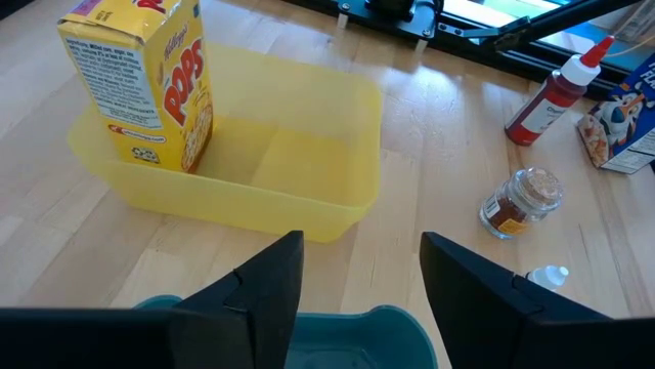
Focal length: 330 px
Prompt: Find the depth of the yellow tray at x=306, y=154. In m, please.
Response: 0.299 meters

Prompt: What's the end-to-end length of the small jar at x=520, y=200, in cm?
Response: 6.5 centimeters

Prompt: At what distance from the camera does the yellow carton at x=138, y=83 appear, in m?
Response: 0.171 meters

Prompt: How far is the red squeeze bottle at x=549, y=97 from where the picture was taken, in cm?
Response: 31.6 centimeters

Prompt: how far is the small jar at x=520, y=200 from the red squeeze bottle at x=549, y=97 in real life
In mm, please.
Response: 130 millimeters

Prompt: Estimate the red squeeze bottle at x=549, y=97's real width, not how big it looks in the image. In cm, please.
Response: 3.3 centimeters

